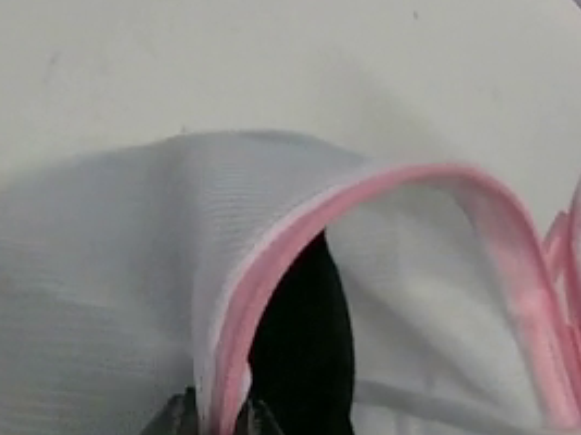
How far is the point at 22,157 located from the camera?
1.052 feet

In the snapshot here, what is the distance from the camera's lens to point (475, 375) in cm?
22.5

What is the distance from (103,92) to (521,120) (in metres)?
0.326

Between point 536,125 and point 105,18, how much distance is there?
0.339 meters

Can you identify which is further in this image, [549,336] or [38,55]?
[38,55]

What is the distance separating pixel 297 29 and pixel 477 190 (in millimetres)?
252

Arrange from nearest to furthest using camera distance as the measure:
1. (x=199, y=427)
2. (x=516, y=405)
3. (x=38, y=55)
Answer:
1. (x=199, y=427)
2. (x=516, y=405)
3. (x=38, y=55)

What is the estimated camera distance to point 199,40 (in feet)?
1.306

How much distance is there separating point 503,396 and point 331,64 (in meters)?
0.269

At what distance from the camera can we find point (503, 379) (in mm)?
225

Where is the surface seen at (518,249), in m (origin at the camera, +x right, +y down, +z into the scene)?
(0.058, 0.008, 0.221)

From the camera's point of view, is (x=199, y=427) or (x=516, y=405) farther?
(x=516, y=405)

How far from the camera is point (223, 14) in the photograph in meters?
0.413

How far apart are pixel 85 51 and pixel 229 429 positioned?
26.1 centimetres

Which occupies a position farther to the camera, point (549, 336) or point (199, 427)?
point (549, 336)

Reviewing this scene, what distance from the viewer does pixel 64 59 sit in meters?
0.344

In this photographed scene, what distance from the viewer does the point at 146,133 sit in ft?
1.194

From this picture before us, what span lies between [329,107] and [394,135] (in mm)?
51

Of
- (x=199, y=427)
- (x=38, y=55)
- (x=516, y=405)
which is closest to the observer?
(x=199, y=427)

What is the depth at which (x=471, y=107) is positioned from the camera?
545mm

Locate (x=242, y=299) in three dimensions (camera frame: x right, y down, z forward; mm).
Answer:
(-8, 14, 139)

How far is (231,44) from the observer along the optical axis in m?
0.412

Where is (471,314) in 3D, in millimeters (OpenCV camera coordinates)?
(48, 26, 226)
